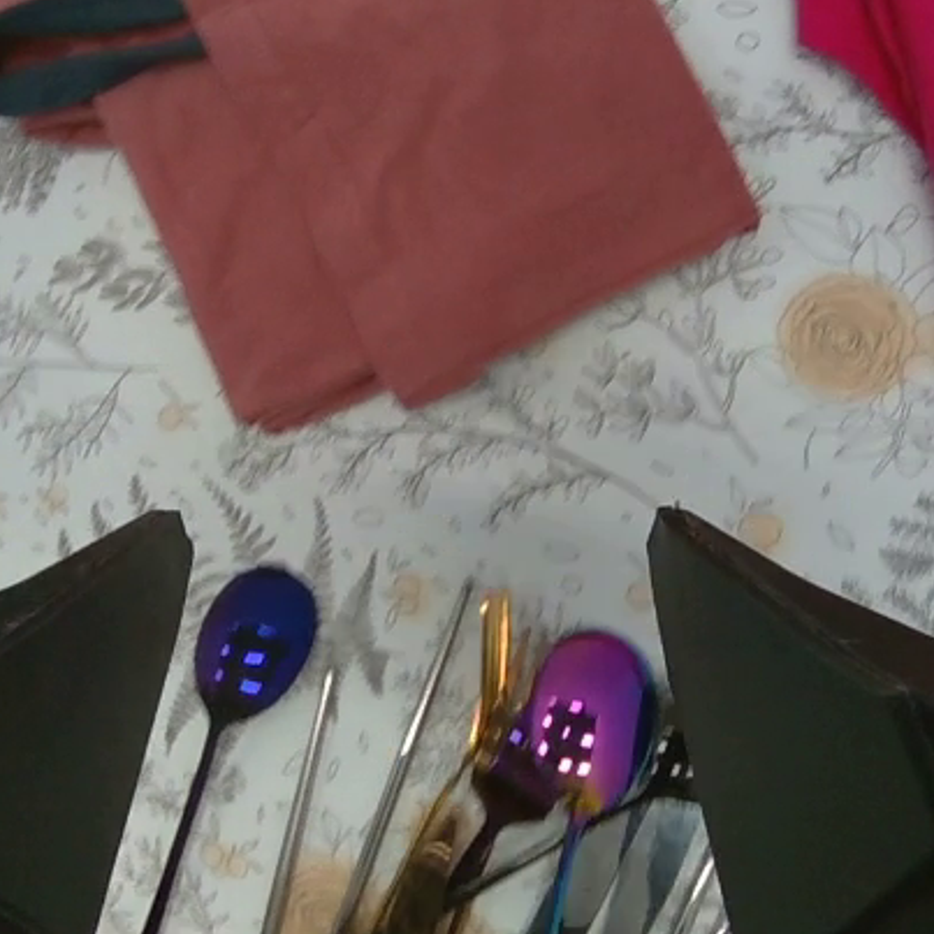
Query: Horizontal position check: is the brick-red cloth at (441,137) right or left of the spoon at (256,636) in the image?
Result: right
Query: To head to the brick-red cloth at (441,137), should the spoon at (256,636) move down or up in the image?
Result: up
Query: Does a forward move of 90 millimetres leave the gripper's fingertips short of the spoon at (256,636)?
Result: Nope
